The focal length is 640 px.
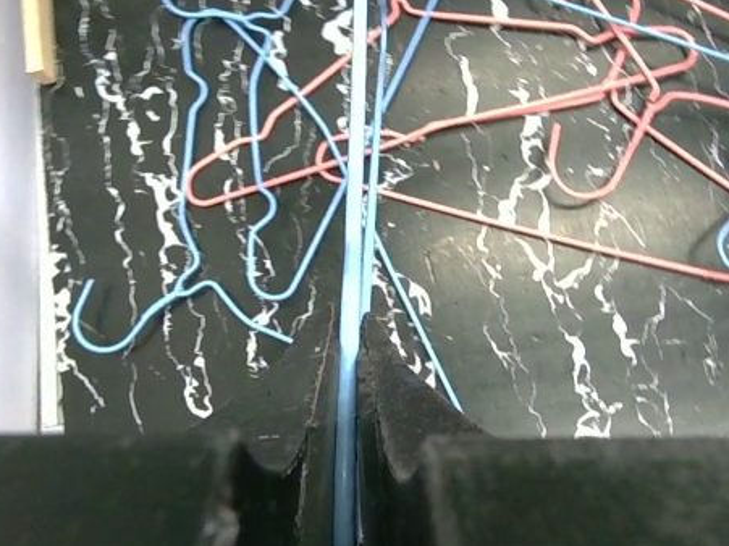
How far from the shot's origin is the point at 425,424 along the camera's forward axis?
81mm

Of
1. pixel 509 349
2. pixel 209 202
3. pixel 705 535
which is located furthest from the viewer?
pixel 209 202

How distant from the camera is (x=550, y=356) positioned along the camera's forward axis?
451 millimetres

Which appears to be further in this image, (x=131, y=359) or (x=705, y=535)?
(x=131, y=359)

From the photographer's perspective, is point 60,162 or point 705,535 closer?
point 705,535

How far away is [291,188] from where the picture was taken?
48.4cm

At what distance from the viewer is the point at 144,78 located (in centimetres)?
50.7

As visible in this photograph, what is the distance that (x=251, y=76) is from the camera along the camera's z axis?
1.630 ft

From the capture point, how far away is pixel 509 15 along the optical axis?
19.15 inches

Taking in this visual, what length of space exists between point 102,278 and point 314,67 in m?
0.234

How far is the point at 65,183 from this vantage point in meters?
0.501

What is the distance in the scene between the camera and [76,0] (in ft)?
1.713

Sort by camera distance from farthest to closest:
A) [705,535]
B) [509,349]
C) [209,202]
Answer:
[209,202], [509,349], [705,535]

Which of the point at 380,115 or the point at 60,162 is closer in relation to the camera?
the point at 380,115

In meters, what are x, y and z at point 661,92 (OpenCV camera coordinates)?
(0.223, -0.135, 0.468)

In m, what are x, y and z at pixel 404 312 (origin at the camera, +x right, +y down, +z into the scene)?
(0.029, 0.028, 0.463)

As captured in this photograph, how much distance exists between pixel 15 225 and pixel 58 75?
131mm

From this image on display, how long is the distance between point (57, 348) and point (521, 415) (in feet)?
1.143

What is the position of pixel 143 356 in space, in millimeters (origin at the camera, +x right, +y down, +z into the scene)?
(-166, 62, 477)

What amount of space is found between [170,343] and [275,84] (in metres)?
0.216

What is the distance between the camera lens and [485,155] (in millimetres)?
474

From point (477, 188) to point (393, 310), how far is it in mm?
111

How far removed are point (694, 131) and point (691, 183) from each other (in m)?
0.040
